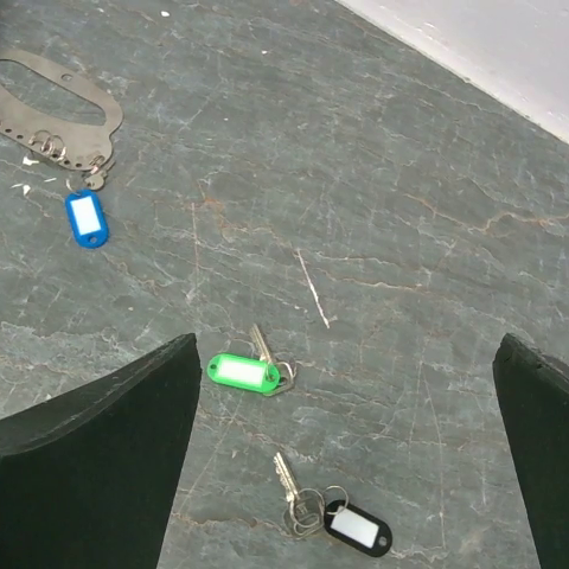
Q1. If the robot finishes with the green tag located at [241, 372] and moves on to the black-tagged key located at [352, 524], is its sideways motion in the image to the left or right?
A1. Right.

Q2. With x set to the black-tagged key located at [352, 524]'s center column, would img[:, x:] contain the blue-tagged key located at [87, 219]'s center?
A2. No.

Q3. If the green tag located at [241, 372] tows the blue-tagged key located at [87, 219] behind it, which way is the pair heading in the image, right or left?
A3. Right.

